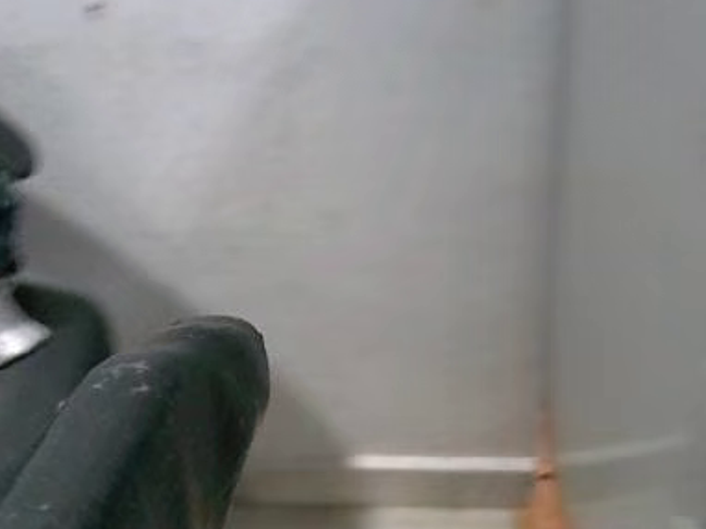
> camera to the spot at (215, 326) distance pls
98 millimetres
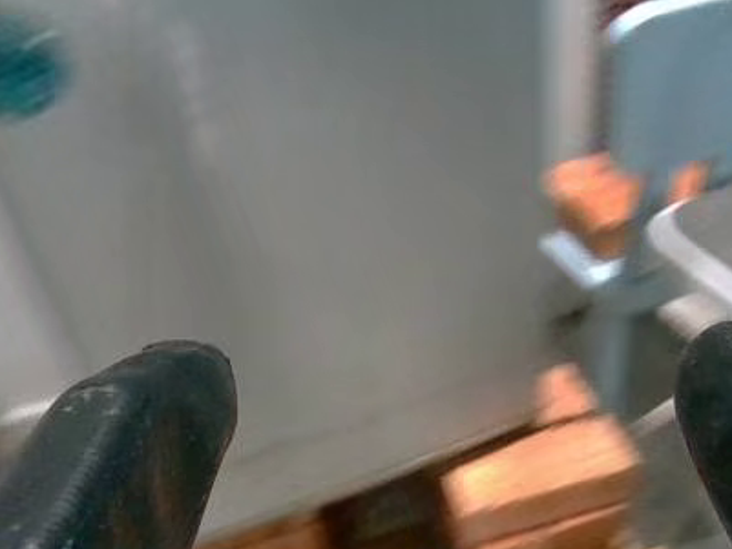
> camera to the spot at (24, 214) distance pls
570 millimetres
